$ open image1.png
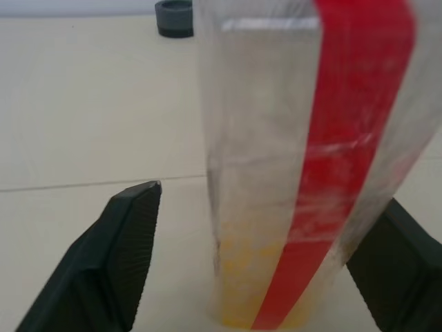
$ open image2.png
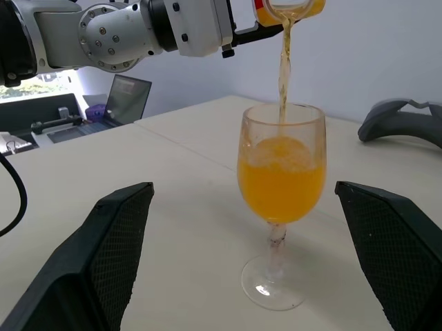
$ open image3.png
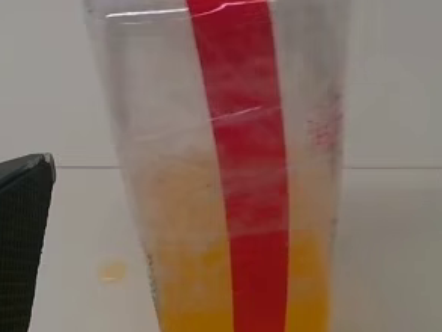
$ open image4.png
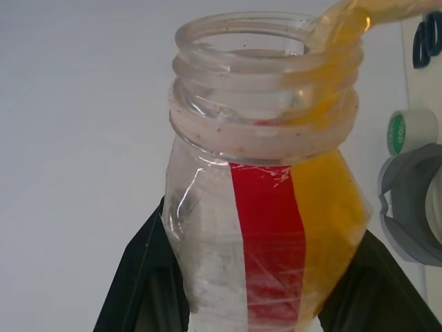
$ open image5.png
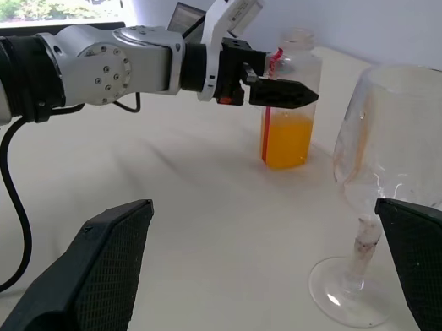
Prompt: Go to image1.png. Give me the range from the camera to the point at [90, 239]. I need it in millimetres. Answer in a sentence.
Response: The depth is 63 mm.

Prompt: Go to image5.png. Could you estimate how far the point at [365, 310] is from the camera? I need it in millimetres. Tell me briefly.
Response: Approximately 235 mm.

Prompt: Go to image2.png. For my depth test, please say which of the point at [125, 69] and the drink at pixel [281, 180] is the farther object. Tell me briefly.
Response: the point at [125, 69]

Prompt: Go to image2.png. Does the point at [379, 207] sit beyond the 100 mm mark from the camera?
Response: no

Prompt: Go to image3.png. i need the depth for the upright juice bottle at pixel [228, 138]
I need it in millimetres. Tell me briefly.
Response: 102 mm from the camera.

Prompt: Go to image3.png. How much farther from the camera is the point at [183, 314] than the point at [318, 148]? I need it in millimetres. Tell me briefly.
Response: 25 mm more distance.

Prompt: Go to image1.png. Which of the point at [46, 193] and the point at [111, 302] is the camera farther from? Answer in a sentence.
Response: My answer is the point at [46, 193].

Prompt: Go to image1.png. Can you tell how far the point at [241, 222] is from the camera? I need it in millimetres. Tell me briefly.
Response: Around 65 mm.

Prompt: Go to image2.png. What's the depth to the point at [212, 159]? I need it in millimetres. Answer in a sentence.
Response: It's about 504 mm away.

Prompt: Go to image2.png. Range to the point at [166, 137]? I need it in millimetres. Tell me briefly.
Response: Looks like 619 mm.

